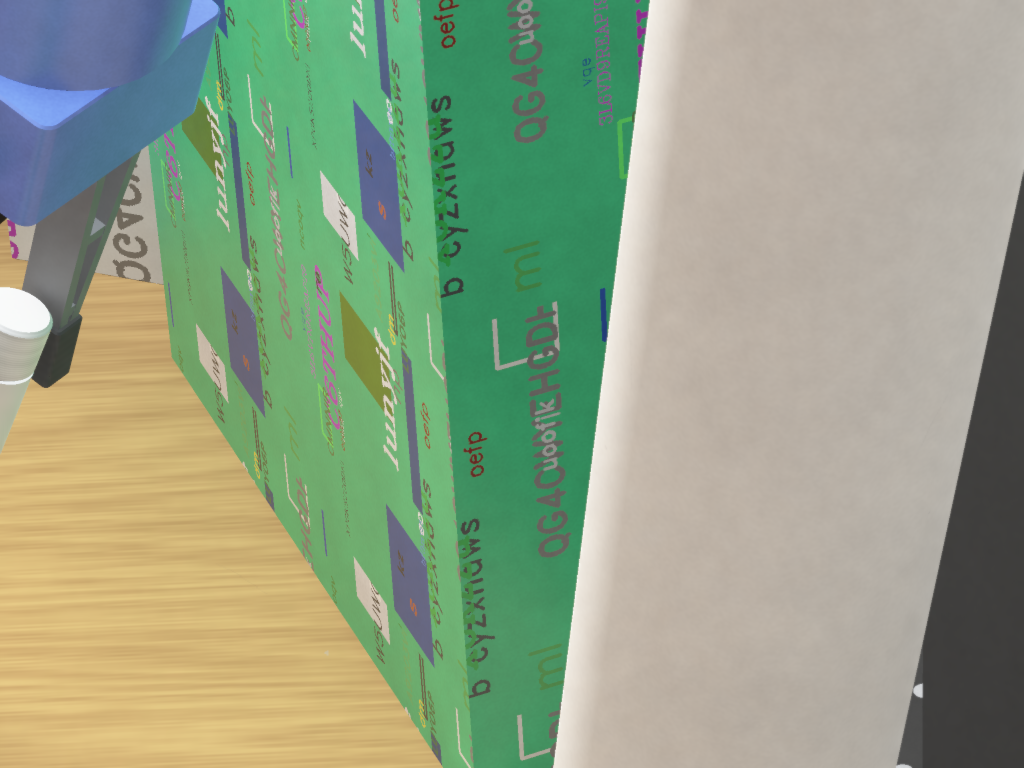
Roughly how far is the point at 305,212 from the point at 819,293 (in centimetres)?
53.2

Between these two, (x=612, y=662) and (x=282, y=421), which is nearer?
(x=612, y=662)

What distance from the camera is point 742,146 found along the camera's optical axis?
2.049 feet

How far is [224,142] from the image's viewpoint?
121.6 centimetres

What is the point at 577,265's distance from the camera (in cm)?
108.6

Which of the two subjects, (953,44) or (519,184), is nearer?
(953,44)

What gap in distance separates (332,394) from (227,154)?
0.245 ft

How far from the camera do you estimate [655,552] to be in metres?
0.691

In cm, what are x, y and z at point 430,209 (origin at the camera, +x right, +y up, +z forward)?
(-1.8, 3.9, 106.4)

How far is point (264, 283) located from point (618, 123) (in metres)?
0.174

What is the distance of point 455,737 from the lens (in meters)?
1.164

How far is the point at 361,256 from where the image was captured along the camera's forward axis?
3.695ft

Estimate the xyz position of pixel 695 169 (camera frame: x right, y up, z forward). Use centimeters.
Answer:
(2.4, 2.9, 63.5)

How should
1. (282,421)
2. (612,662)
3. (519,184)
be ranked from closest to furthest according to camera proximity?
(612,662)
(519,184)
(282,421)

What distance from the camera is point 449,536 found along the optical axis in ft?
3.677

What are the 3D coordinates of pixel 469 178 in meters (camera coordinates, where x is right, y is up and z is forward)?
(-0.009, 0.046, 1.061)

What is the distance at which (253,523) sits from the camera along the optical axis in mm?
1269

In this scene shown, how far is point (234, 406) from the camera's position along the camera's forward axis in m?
1.281

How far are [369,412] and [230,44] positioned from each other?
0.102 meters

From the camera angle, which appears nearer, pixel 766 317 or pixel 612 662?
pixel 766 317

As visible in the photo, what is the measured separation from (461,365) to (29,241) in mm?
313

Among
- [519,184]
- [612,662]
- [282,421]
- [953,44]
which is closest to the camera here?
[953,44]

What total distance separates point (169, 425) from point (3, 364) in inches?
8.69
